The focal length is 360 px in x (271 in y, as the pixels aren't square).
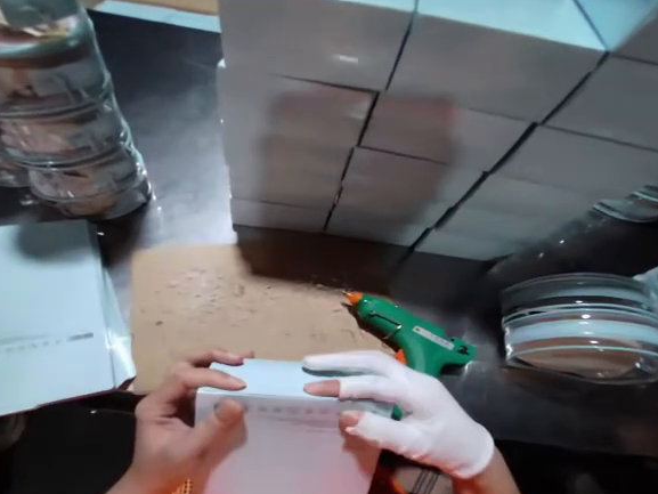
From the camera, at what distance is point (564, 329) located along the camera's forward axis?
0.409 meters

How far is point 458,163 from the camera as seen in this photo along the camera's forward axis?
39.4 cm

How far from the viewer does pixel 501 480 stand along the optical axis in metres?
0.239

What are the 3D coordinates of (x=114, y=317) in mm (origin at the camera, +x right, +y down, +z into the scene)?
(-241, 102, 378)

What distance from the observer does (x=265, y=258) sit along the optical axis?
0.501 metres

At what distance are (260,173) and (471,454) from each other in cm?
40.7

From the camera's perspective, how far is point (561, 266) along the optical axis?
0.778 meters

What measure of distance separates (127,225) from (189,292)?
18.1 cm

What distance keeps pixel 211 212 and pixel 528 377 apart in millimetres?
526

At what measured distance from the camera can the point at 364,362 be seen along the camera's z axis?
0.254m

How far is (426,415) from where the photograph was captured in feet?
0.768

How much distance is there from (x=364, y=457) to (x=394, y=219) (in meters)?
0.368

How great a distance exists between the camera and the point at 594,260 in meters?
0.740

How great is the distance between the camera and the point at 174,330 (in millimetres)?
399

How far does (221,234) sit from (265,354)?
244 mm

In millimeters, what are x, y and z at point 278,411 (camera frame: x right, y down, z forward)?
(-34, 149, 224)

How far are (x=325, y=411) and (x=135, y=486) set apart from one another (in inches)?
5.89

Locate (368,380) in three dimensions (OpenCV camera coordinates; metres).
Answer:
(0.027, 0.122, 0.234)
